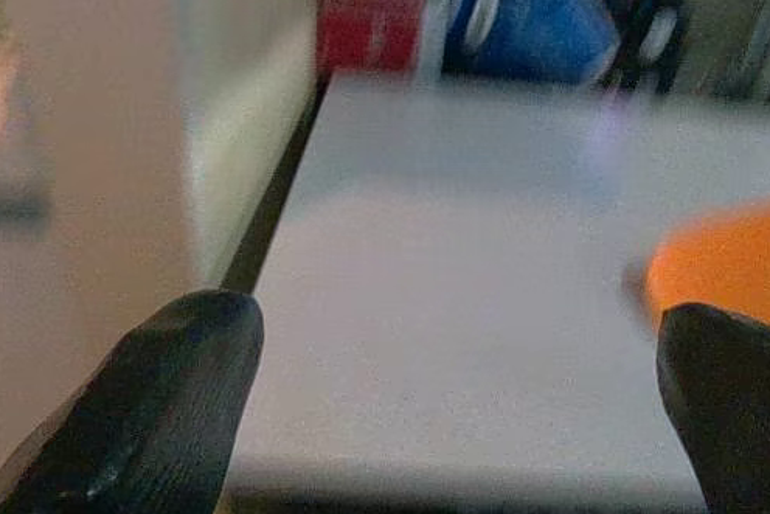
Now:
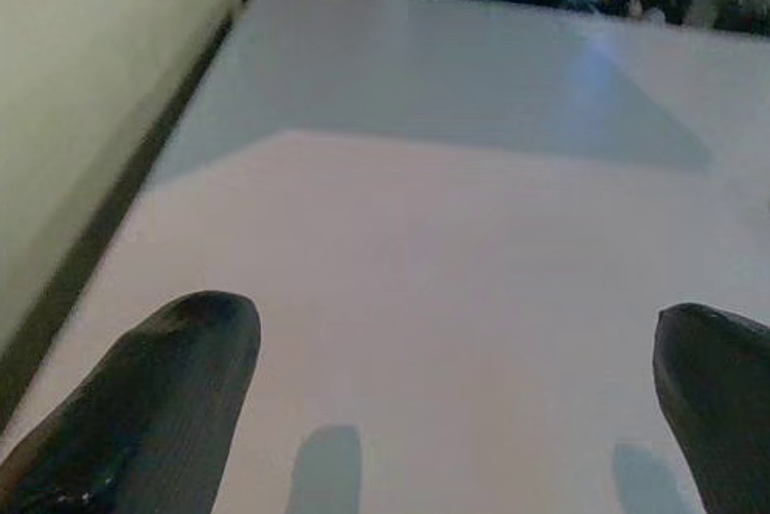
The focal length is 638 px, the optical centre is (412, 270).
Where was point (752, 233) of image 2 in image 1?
[637, 252]
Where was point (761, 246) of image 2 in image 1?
[640, 259]
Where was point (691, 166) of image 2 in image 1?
[613, 213]
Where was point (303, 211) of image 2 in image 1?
[368, 238]
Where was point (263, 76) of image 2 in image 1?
[337, 156]
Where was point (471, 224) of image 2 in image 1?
[463, 245]
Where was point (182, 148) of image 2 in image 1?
[296, 202]
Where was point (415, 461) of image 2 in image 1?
[424, 343]
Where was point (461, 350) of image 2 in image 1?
[450, 303]
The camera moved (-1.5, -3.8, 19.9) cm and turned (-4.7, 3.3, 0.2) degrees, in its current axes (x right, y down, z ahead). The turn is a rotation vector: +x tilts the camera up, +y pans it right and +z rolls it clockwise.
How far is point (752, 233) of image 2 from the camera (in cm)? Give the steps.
Match in image 1: (637, 252)
Lens distortion: small
Without the rotation = (637, 252) rotated by (4.7, -3.3, -0.2) degrees = (597, 199)
Disparity in x = 597 - 752 = -155 px
Pixels from centre = 597 - 412 = 185 px
Depth = (focal length * move right - pixels from centre * move ahead) / disparity = (638 * (-1.5) - 185 * 19.9) / (-155) = (-957 - 3681.5) / (-155) = -4638.5 / (-155) = 29.9 cm
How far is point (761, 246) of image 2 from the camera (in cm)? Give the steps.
Match in image 1: (640, 259)
Lens distortion: small
Without the rotation = (640, 259) rotated by (4.7, -3.3, -0.2) degrees = (600, 206)
Disparity in x = 600 - 761 = -161 px
Pixels from centre = 600 - 412 = 188 px
Depth = (focal length * move right - pixels from centre * move ahead) / disparity = (638 * (-1.5) - 188 * 19.9) / (-161) = (-957 - 3741.2) / (-161) = -4698.2 / (-161) = 29.2 cm
